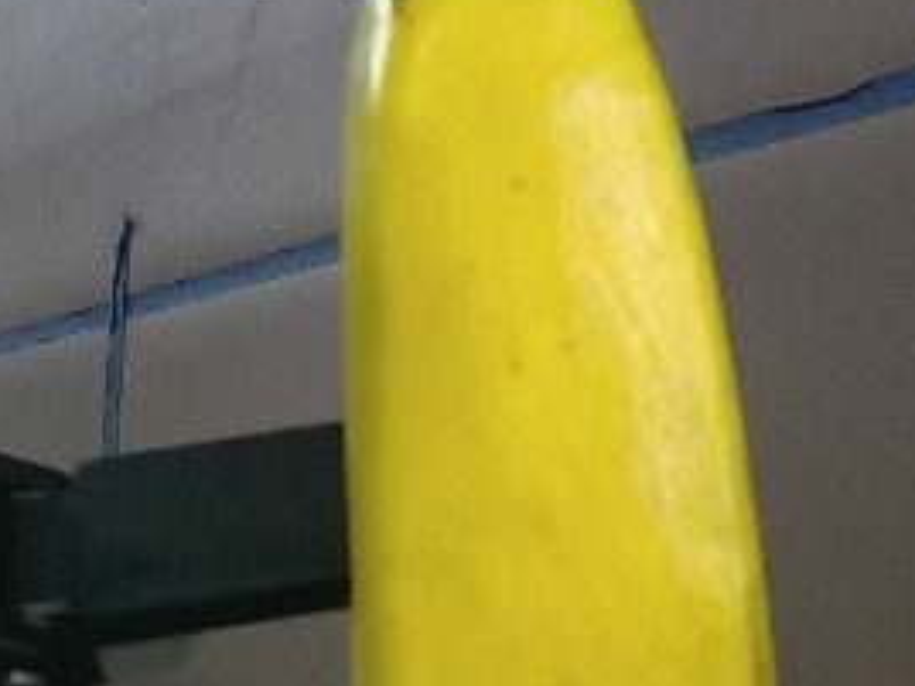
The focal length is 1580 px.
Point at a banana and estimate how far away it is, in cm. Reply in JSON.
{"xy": [561, 609], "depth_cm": 12.2}
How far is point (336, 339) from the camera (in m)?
0.523
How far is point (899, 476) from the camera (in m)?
0.379
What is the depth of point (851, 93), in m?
0.409
